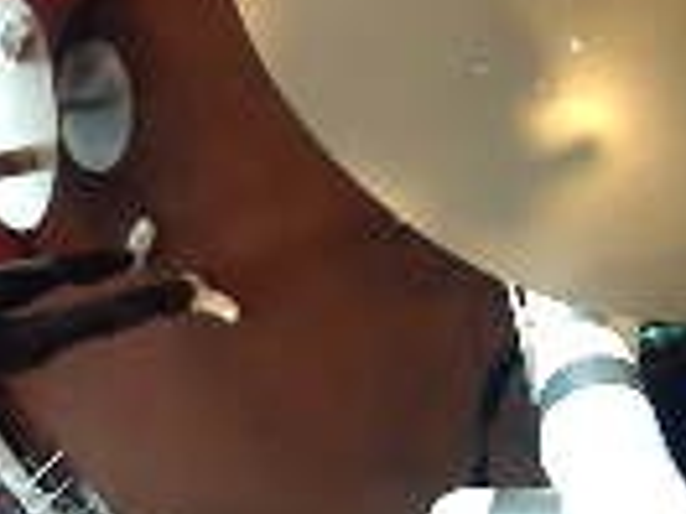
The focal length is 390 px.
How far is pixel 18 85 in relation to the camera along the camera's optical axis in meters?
0.94

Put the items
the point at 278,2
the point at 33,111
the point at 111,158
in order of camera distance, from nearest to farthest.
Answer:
the point at 278,2, the point at 33,111, the point at 111,158

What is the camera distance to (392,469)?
1.46 m

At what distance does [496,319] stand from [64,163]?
1.97 m

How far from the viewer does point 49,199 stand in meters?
1.02

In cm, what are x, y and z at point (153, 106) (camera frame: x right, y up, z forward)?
(-71.5, 54.7, 128.7)

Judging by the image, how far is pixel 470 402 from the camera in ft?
4.06

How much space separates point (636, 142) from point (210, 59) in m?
1.25

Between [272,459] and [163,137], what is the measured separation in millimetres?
1467

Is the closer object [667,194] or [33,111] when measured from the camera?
[667,194]

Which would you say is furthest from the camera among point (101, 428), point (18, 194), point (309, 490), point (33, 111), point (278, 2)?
point (101, 428)

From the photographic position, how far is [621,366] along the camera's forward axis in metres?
0.27

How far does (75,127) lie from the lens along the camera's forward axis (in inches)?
55.46

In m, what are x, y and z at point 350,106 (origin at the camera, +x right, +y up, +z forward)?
(0.007, 0.134, 0.329)

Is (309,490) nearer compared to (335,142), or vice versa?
(335,142)

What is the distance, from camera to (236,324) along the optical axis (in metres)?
1.48

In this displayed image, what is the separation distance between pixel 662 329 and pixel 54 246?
2466mm

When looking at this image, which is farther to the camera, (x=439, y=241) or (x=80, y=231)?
(x=80, y=231)

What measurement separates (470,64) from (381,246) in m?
0.89

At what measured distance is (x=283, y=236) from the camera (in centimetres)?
127.1

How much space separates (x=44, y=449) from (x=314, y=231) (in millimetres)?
4253

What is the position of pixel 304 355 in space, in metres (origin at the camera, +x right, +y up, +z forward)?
(-0.139, -0.362, 1.409)

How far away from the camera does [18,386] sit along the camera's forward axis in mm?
2949
